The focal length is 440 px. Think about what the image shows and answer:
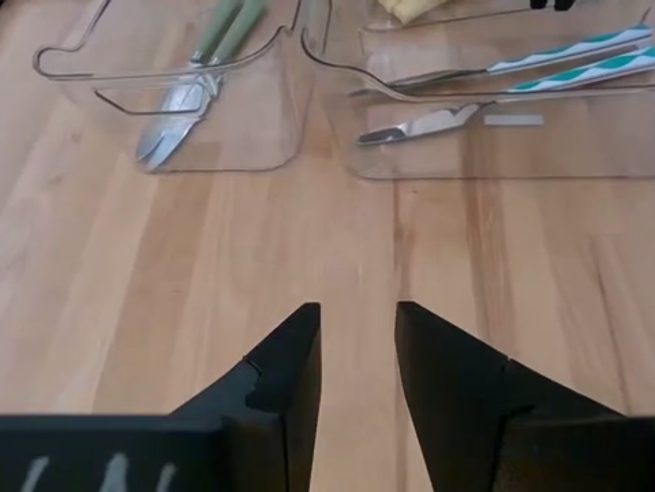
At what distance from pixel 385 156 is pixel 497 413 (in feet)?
0.95

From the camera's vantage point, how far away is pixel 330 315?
277mm

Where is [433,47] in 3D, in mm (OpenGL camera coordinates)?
(92, 172, -387)

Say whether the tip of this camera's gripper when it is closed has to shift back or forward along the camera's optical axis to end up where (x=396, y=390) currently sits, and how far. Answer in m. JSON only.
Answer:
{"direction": "forward", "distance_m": 0.139}

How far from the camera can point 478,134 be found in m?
0.33

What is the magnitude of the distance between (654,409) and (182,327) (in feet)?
0.89

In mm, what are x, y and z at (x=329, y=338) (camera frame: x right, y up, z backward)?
(1, -56, -270)

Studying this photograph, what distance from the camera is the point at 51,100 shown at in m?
0.43

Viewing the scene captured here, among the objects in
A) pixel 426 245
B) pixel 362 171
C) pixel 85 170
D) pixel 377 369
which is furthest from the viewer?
pixel 85 170

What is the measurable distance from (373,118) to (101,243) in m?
0.23

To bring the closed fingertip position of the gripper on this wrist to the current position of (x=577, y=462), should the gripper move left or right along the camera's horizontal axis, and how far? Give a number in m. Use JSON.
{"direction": "right", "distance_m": 0.017}

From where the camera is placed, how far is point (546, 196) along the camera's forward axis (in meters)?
0.30

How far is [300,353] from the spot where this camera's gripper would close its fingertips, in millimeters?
35

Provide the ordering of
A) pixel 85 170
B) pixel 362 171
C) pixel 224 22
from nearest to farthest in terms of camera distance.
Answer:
pixel 362 171 < pixel 85 170 < pixel 224 22

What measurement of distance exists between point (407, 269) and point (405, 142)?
107 millimetres

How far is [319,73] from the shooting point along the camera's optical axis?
39.3cm

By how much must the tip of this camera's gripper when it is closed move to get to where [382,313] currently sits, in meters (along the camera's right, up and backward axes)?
(0.027, -0.021, -0.164)

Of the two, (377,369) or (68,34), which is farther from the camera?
(68,34)

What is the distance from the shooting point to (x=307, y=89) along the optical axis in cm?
38.5

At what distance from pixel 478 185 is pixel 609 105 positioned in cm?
12.0

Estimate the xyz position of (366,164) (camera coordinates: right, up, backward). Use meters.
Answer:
(0.029, 0.060, -0.331)

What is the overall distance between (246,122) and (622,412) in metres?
0.28

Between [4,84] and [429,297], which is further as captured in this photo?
[4,84]

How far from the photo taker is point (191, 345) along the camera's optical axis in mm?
280

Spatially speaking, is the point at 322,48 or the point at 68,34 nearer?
the point at 322,48

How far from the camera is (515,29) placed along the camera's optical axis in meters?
0.38

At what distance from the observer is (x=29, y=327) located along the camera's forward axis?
30.4 cm
